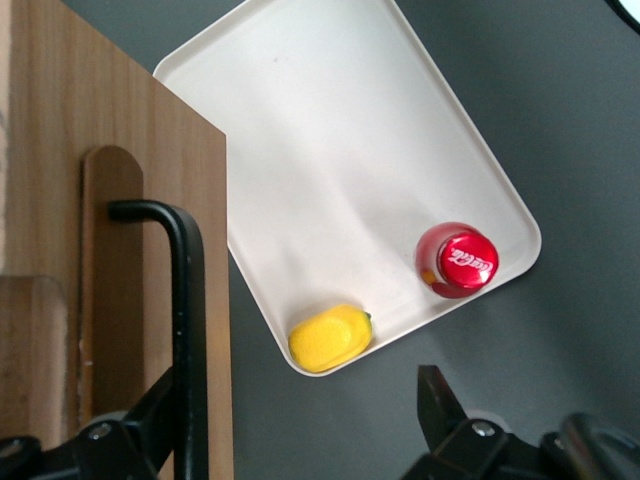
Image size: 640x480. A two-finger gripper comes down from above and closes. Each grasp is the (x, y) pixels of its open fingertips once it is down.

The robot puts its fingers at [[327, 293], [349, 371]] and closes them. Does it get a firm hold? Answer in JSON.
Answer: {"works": true}

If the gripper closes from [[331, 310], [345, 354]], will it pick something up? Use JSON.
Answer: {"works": false, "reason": "too_narrow"}

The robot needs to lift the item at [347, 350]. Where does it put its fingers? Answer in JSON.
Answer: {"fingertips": [[319, 300], [347, 369]]}

